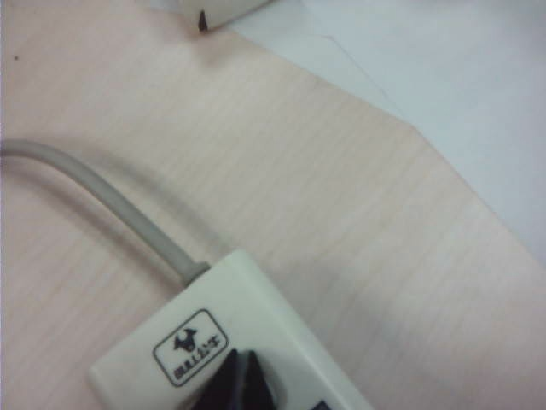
> Distance of the small bull logo located at (188, 343) from the lens? Round it.
9 centimetres
> Does the small bull logo located at (188, 343) lie left or right of the jaws?
left
